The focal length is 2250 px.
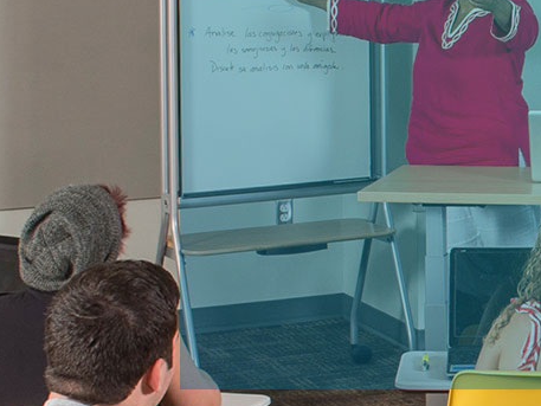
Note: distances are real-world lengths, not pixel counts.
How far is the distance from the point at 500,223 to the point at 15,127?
18.1 feet

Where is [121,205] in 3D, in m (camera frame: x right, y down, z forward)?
(-0.32, 0.01, 4.82)

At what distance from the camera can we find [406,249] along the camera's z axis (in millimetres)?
3817

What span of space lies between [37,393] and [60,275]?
0.90 feet

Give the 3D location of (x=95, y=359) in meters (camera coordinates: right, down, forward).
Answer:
(-0.23, 0.20, 2.92)

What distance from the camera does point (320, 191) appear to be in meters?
4.31

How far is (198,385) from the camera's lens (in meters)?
4.21

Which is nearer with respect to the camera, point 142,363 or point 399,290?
point 142,363

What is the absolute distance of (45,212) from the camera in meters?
4.45

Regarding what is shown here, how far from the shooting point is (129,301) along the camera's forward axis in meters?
3.03

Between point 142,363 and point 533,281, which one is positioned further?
point 533,281

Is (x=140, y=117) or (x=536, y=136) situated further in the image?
(x=140, y=117)

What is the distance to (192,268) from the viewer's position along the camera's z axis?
18.6ft

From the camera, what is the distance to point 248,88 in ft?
14.5

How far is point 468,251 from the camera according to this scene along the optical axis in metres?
3.83

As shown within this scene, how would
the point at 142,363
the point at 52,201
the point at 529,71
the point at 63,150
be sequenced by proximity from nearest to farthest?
1. the point at 142,363
2. the point at 529,71
3. the point at 52,201
4. the point at 63,150

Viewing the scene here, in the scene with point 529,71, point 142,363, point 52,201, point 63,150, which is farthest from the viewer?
point 63,150

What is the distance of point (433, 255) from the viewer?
12.7 ft

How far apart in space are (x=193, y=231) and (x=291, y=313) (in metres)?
2.28

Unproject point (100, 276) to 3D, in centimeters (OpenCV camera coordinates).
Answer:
(-23, 10, 309)

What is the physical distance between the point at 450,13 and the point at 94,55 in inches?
224

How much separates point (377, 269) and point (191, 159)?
120 inches

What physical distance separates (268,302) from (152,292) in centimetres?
144
